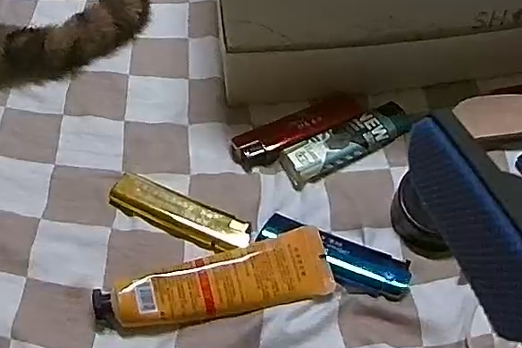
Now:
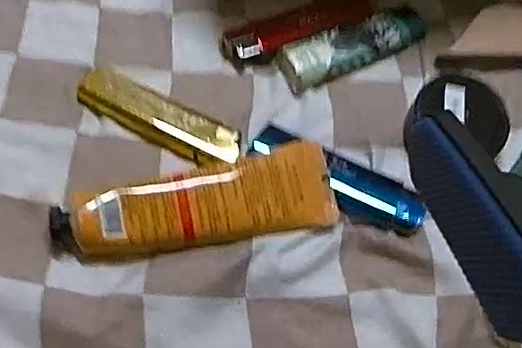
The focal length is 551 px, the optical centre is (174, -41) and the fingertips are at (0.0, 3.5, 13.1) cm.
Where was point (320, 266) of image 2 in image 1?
[321, 328]
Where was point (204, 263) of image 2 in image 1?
[224, 330]
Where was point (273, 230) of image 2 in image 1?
[280, 301]
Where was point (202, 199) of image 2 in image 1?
[220, 279]
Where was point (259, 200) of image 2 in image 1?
[268, 278]
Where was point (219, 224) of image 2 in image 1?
[235, 299]
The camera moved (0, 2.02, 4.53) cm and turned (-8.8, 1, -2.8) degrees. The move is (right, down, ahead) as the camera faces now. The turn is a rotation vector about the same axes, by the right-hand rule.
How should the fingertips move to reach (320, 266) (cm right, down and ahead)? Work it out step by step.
Match in image 1: (321, 328)
Lens distortion: too large to triangulate
Estimated depth ≈ 18.3 cm
Right of the camera ≈ 5.6 cm
Down from the camera ≈ 11.8 cm
From the fingertips = (right, down, depth) - fingertips = (5.6, 11.8, 18.3) - (0.0, 3.5, 13.1) = (5.6, 8.3, 5.2) cm
Would closing now pinch that exact spot? no
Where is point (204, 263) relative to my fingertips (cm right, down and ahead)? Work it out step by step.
Match in image 1: (224, 330)
Lens distortion: too large to triangulate
Estimated depth ≈ 18.6 cm
Right of the camera ≈ 1.1 cm
Down from the camera ≈ 11.5 cm
From the fingertips = (right, down, depth) - fingertips = (1.1, 11.5, 18.6) - (0.0, 3.5, 13.1) = (1.1, 8.0, 5.5) cm
Would closing now pinch that exact spot? no
